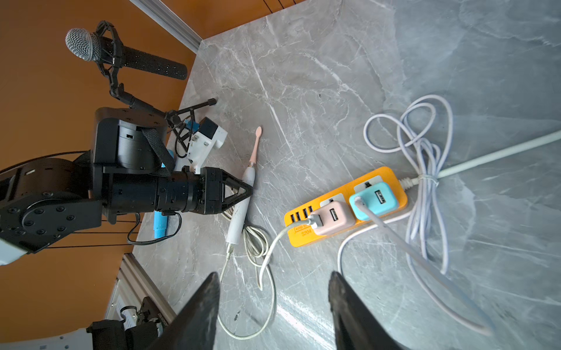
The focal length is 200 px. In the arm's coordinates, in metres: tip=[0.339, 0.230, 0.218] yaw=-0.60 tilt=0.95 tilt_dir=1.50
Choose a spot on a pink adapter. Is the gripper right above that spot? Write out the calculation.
Pink adapter: pixel (333, 216)
Spot straight below the gripper: (366, 257)
Gap right in the picture ≈ -0.014 m
Gap up in the picture ≈ 0.042 m
Picture right, in the arm's axes = (cos(yaw), sin(yaw)) = (cos(-0.60), sin(-0.60)) = (0.825, -0.565)
Picture up, in the arm's axes = (-sin(yaw), cos(yaw)) = (0.565, 0.825)
Move = gap right × picture right + gap up × picture up = -0.014 × (0.825, -0.565) + 0.042 × (0.565, 0.825) = (0.012, 0.043) m
New position = tip + move = (0.339, 0.230) + (0.012, 0.043) = (0.351, 0.273) m
Length of the move = √(0.012² + 0.043²) = 0.045 m
Lined up (within 0.02 m)? 0.045 ≥ 0.02, so no
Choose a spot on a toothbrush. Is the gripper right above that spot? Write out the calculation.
Toothbrush: pixel (240, 209)
Spot straight below the gripper: (366, 257)
Gap right in the picture ≈ -0.209 m
Gap up in the picture ≈ 0.069 m
Picture right, in the arm's axes = (cos(yaw), sin(yaw)) = (cos(-0.60), sin(-0.60)) = (0.825, -0.565)
Picture up, in the arm's axes = (-sin(yaw), cos(yaw)) = (0.565, 0.825)
Move = gap right × picture right + gap up × picture up = -0.209 × (0.825, -0.565) + 0.069 × (0.565, 0.825) = (-0.133, 0.175) m
New position = tip + move = (0.339, 0.230) + (-0.133, 0.175) = (0.206, 0.405) m
Length of the move = √((-0.133)² + 0.175²) = 0.220 m
Lined up (within 0.02 m)? 0.220 ≥ 0.02, so no
